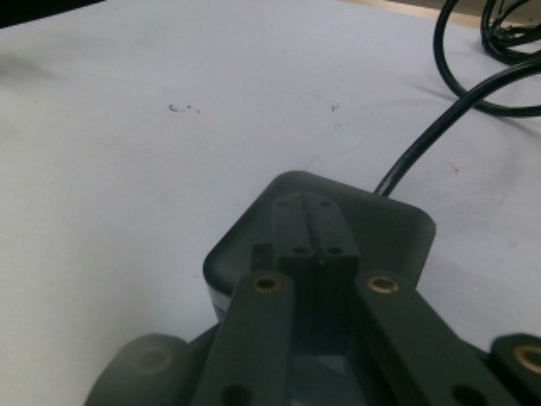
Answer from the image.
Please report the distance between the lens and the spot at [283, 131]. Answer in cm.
about 26.6 cm
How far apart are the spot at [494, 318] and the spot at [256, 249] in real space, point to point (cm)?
about 12.6 cm
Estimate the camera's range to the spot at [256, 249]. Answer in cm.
about 8.6 cm
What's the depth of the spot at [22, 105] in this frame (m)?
about 0.316 m
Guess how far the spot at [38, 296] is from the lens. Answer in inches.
about 6.9 in
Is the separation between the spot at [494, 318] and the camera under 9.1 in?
yes
